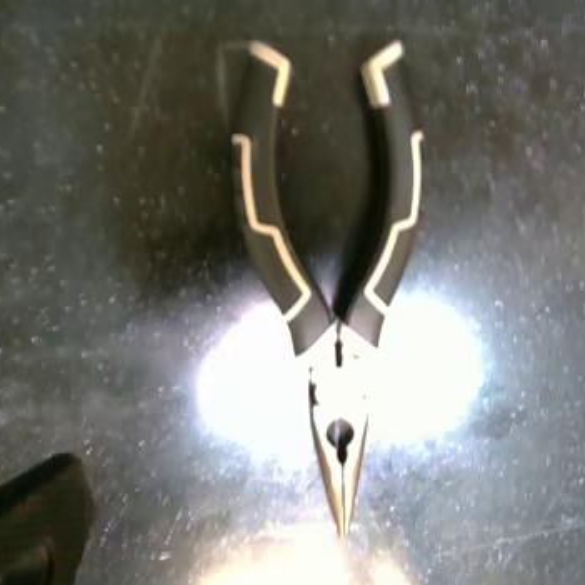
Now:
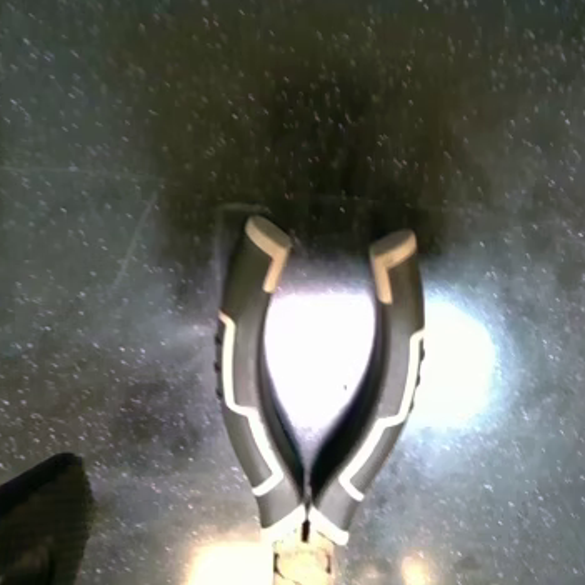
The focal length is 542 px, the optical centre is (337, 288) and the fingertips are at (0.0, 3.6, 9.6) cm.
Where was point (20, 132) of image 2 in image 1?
out of view
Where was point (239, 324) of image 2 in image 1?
[254, 140]
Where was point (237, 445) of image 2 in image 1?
[263, 270]
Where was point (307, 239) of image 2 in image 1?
[303, 70]
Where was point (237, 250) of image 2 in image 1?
[245, 75]
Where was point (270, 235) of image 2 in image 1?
[273, 52]
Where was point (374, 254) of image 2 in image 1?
[365, 66]
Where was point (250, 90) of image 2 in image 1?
out of view
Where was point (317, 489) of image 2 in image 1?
[345, 306]
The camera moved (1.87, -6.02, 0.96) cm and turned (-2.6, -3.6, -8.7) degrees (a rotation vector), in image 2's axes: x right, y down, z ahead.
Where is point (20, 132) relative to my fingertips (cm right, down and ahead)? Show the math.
Same point in image 1: out of view, so can't triangulate
Depth ≈ 13.9 cm
Right of the camera = (x - centre x) · depth / focal length = (20 - 337) · 13.9 / 542 = -8.1 cm
Down from the camera = (y - centre y) · depth / focal length = (132 - 288) · 13.9 / 542 = -4.0 cm
Offset = (right, down, depth) - fingertips = (-8.1, -4.0, 13.9) - (0.0, 3.6, 9.6) = (-8.1, -7.6, 4.3) cm
Between the fingers? no
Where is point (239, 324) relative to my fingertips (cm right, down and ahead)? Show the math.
Same point in image 1: (254, 140)
Lens distortion: small
Without the rotation = (254, 140) rotated by (2.6, 3.6, 8.7) degrees = (313, 106)
Shift in y = 106 - 324 = -218 px
Pixels from centre = 106 - 288 = -182 px
Depth = (focal length · move down - pixels from centre · move ahead) / shift = (542 · (-6.02) - (-182) · 0.96) / (-218) = (-3262.84 - (-174.72)) / (-218) = -3088.12 / (-218) = 14.2 cm
Right of the camera = (x - centre x) · depth / focal length = (239 - 337) · 14.2 / 542 = -2.6 cm
Down from the camera = (y - centre y) · depth / focal length = (324 - 288) · 14.2 / 542 = 0.9 cm
Offset = (right, down, depth) - fingertips = (-2.6, 0.9, 14.2) - (0.0, 3.6, 9.6) = (-2.6, -2.7, 4.6) cm
Between the fingers? no
